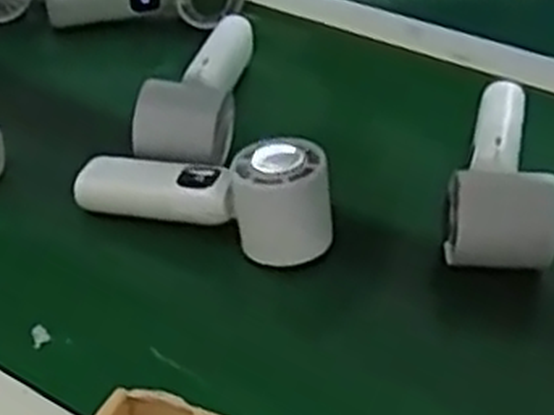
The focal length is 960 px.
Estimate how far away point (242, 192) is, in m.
0.549
